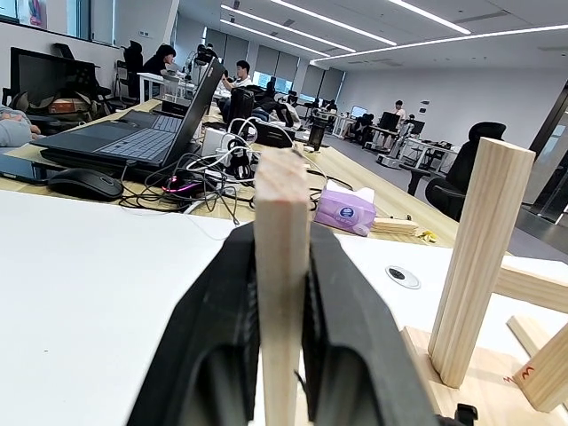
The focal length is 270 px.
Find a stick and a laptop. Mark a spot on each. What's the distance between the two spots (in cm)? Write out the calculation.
Stick: at (280, 199), depth ≈ 6.1 cm
Laptop: at (140, 139), depth ≈ 77.6 cm
Gap in the image plane ≈ 47.0 cm
Depth gap = 77.6 − 6.1 = 71.5 cm
Total distance = √(gap in the image plane² + depth gap²) = √(47.0² + 71.5²) = 85.6 cm
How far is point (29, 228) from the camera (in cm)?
36.0
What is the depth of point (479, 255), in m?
0.213
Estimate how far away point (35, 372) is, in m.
0.208
